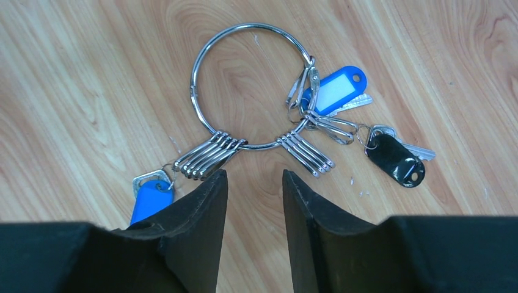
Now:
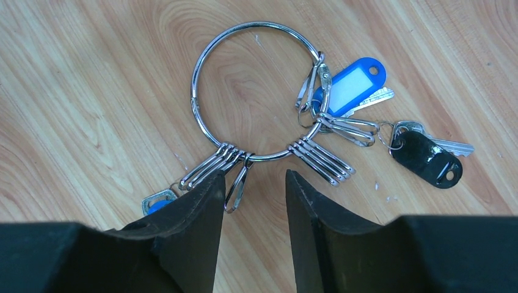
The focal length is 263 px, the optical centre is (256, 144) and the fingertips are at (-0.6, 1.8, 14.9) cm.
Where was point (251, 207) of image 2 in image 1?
[237, 192]
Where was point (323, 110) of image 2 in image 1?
[310, 108]
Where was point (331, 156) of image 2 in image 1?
[315, 150]
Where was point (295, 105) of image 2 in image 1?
[286, 102]
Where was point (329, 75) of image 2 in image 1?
[318, 78]
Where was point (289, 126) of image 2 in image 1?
[278, 120]
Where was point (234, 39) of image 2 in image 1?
[235, 36]
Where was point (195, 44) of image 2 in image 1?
[198, 37]
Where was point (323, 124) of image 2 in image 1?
[310, 120]
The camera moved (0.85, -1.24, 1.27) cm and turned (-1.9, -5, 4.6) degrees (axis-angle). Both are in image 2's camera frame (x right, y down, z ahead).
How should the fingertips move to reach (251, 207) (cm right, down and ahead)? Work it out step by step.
In image 1: (237, 192)
Lens distortion: small
Corrected for the turn = (237, 192) rotated by (1.9, 5, -4.6) degrees = (264, 183)
Disparity in y = 183 - 207 = -24 px
Pixels from centre = 183 - 144 = 39 px
Depth = (focal length × move down - pixels from centre × move ahead) / disparity = (263 × (-1.24) - 39 × 1.27) / (-24) = (-326.12 - 49.53) / (-24) = -375.65 / (-24) = 15.7 cm
Right of the camera = (x - centre x) × depth / focal length = (251 - 256) × 15.7 / 263 = -0.3 cm
Down from the camera = (y - centre y) × depth / focal length = (207 - 144) × 15.7 / 263 = 3.8 cm
From the fingertips = (right, down, depth) - fingertips = (-0.3, 3.8, 15.7) - (-0.6, 1.8, 14.9) = (0.3, 2.0, 0.8) cm
Would closing now pinch that exact spot? no
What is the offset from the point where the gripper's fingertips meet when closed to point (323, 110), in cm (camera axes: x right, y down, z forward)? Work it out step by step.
In image 1: (310, 108)
Lens distortion: small
Corrected for the turn = (310, 108) rotated by (1.9, 5, -4.6) degrees = (331, 93)
Disparity in y = 93 - 110 = -17 px
Pixels from centre = 93 - 144 = -51 px
Depth = (focal length × move down - pixels from centre × move ahead) / disparity = (263 × (-1.24) - (-51) × 1.27) / (-17) = (-326.12 - (-64.77)) / (-17) = -261.35 / (-17) = 15.4 cm
Right of the camera = (x - centre x) × depth / focal length = (323 - 256) × 15.4 / 263 = 3.9 cm
Down from the camera = (y - centre y) × depth / focal length = (110 - 144) × 15.4 / 263 = -2.0 cm
From the fingertips = (right, down, depth) - fingertips = (3.9, -2.0, 15.4) - (-0.6, 1.8, 14.9) = (4.5, -3.8, 0.5) cm
Would closing now pinch that exact spot? no
